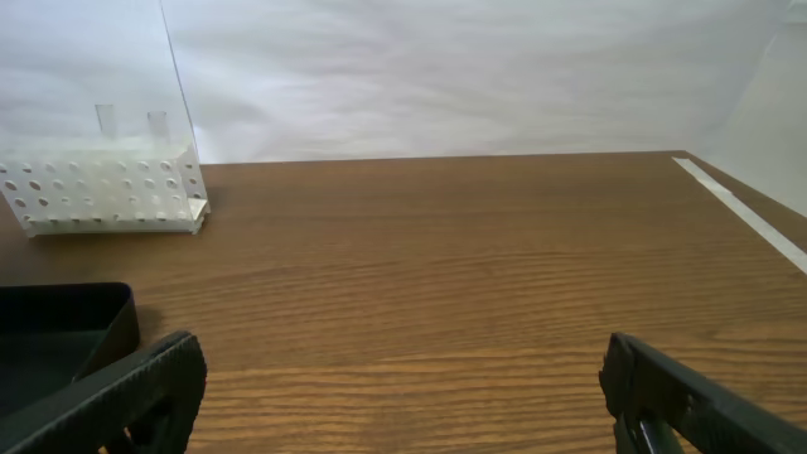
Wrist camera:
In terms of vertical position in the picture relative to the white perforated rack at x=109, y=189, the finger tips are further down.
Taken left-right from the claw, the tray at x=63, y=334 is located 0.276 m to the left.
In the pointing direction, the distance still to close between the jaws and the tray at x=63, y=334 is 0.136 m.
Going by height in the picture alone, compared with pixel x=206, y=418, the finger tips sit higher.
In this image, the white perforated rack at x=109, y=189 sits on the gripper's left.
